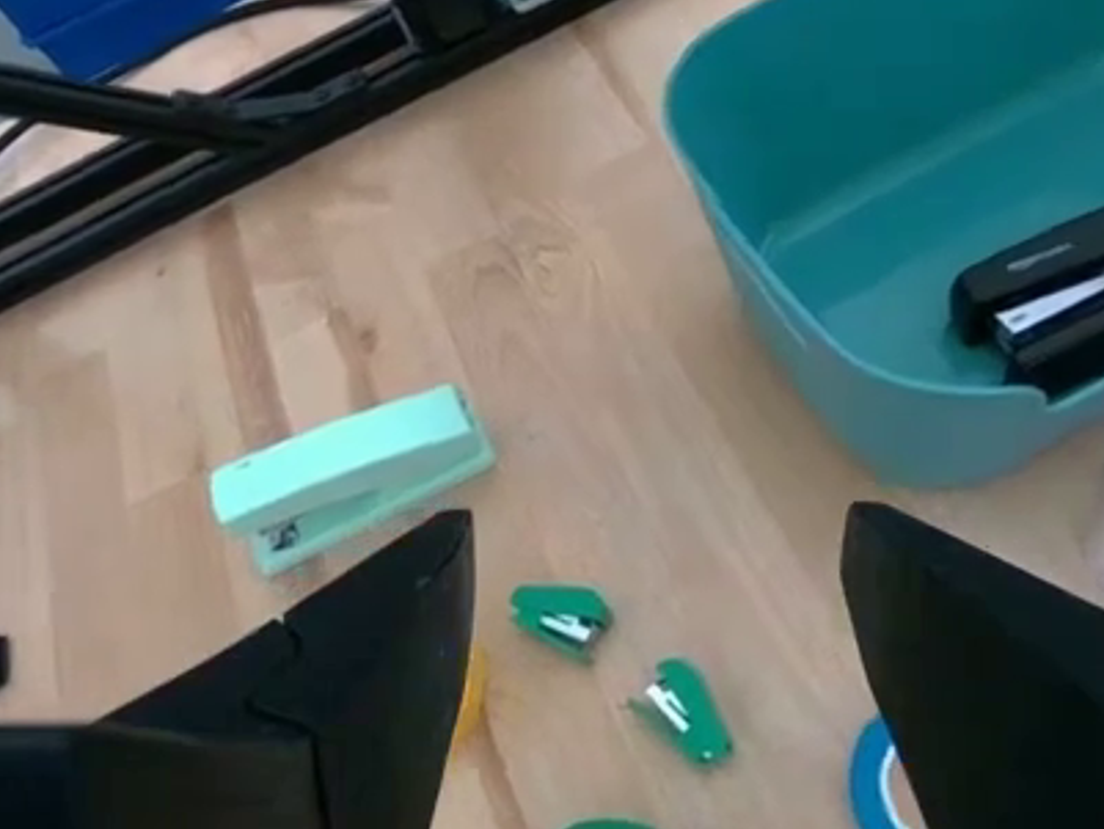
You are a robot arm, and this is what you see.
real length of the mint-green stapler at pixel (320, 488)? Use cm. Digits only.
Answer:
11.3
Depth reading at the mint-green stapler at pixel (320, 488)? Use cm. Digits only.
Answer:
37.8
